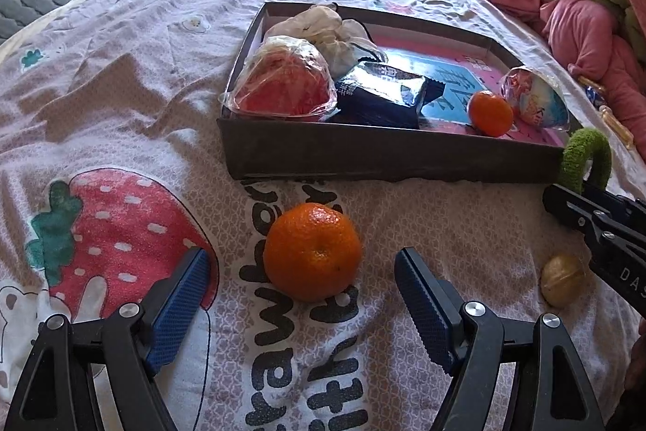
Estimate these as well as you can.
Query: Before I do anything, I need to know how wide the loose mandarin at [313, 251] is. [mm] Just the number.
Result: 39
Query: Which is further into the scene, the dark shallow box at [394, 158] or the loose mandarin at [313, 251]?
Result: dark shallow box
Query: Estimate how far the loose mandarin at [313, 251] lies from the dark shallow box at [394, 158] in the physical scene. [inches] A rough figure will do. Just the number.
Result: 3
